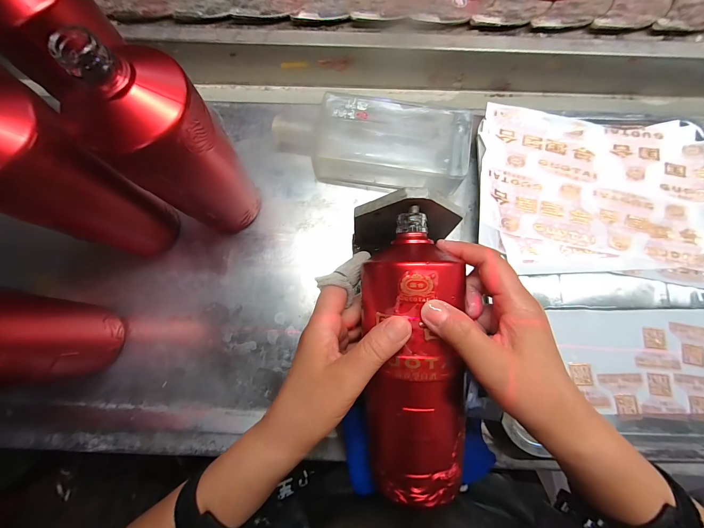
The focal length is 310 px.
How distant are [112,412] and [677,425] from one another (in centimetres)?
58.9

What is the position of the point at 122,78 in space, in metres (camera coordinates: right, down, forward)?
(-0.139, -0.112, 0.185)

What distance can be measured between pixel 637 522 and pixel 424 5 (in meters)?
0.55

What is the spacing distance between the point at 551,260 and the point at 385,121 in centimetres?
24.8

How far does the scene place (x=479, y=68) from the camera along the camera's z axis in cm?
40.0

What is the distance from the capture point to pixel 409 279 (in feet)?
0.69

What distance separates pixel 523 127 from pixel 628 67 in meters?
0.16

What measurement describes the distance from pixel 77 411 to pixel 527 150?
1.924ft

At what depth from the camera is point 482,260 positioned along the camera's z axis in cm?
22.9

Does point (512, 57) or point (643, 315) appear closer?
point (643, 315)

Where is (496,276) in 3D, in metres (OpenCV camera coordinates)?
(0.103, 0.009, 0.218)

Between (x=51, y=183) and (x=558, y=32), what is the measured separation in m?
0.58

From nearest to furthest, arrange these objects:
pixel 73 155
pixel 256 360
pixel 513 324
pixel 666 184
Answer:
pixel 513 324 → pixel 73 155 → pixel 256 360 → pixel 666 184

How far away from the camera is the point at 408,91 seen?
45.0 centimetres

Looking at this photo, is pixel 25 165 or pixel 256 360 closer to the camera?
pixel 25 165

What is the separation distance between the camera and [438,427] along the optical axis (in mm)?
226

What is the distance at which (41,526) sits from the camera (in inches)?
23.96

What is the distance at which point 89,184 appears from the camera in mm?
262

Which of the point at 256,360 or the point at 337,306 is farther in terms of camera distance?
the point at 256,360

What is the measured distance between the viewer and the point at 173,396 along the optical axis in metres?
0.33

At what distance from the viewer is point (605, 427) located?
0.20 m

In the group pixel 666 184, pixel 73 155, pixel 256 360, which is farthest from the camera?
pixel 666 184

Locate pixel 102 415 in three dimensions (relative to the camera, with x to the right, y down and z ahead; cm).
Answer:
(-26.0, 15.8, 31.9)
